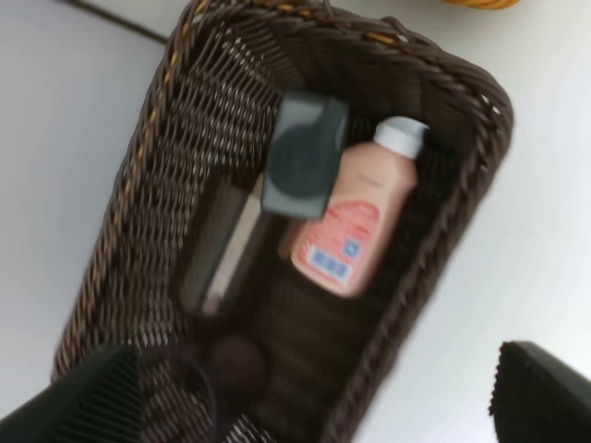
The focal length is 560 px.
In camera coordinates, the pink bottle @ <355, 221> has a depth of 32cm.
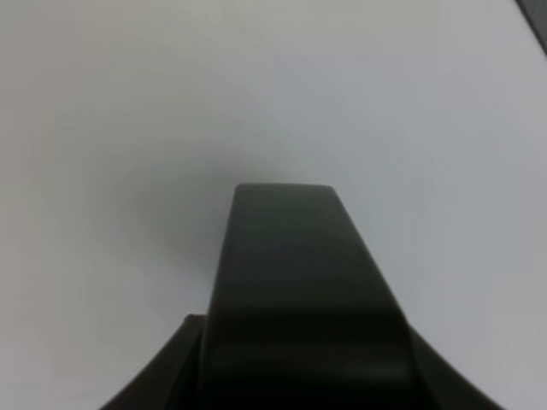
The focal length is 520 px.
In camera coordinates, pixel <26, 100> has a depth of 19cm.
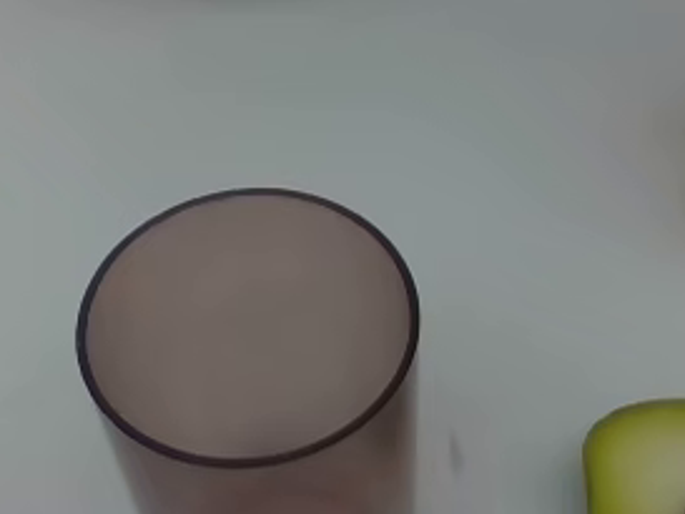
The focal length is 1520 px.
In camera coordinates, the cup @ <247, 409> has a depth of 39cm.
